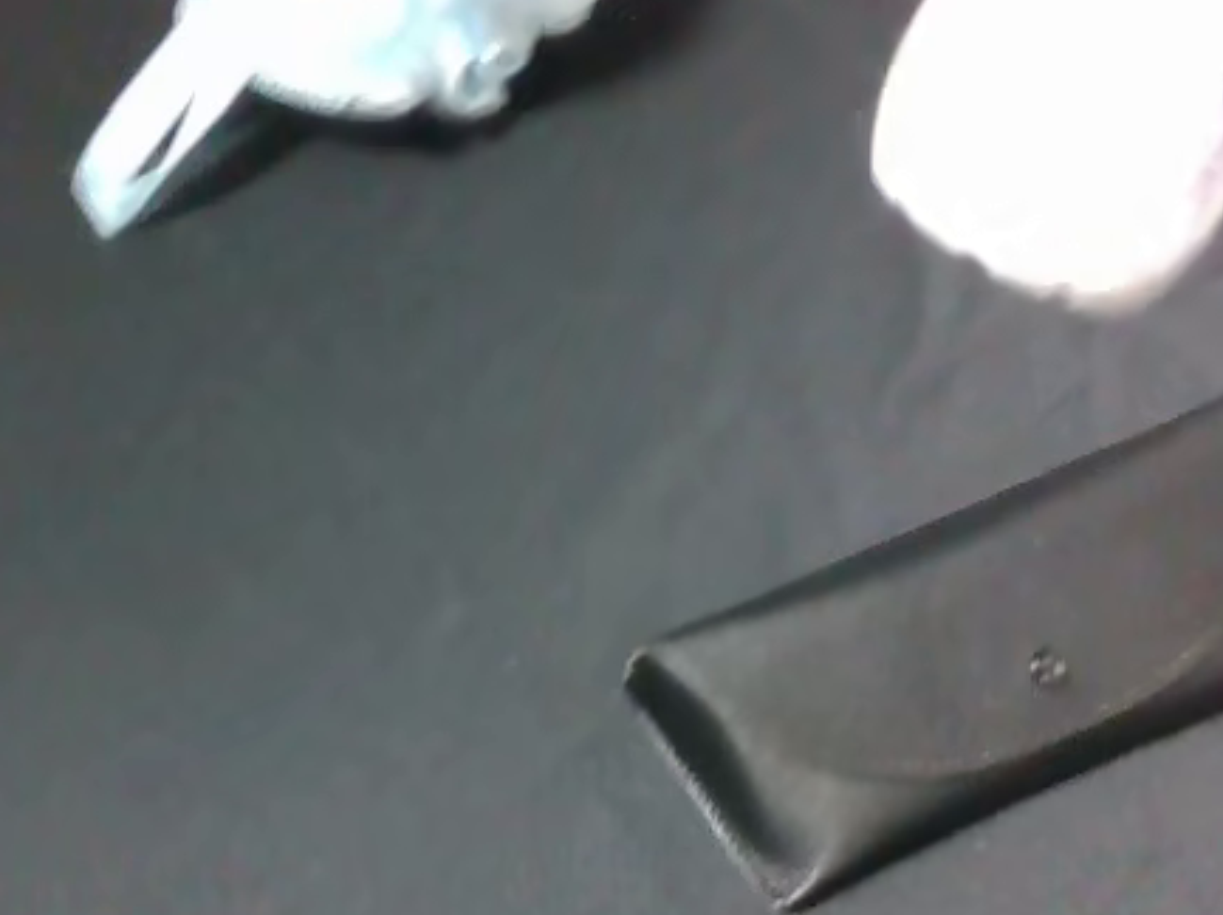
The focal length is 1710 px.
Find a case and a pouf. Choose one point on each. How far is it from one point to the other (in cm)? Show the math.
Case: pixel (992, 682), depth ~ 41.7 cm
Pouf: pixel (374, 1), depth ~ 48.4 cm
Gap across the image ~ 24.5 cm
Depth gap = 48.4 - 41.7 = 6.7 cm
Total distance = sqrt(gap across the image**2 + depth gap**2) = sqrt(24.5**2 + 6.7**2) = 25.4 cm
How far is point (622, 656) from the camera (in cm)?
45.7
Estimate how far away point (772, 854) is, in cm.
42.0
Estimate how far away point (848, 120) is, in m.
0.530
